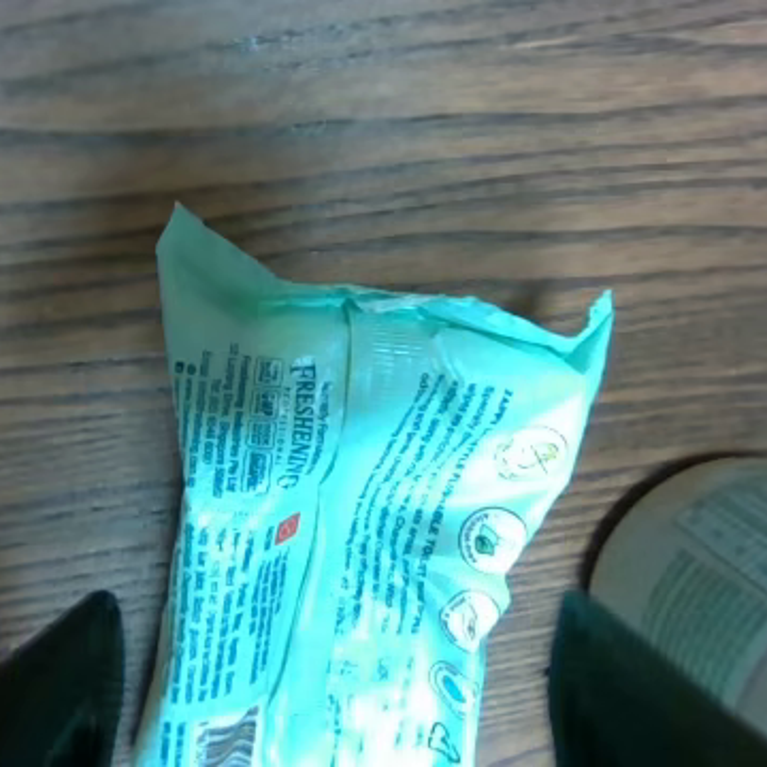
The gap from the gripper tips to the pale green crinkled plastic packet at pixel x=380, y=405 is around 0.04 meters.
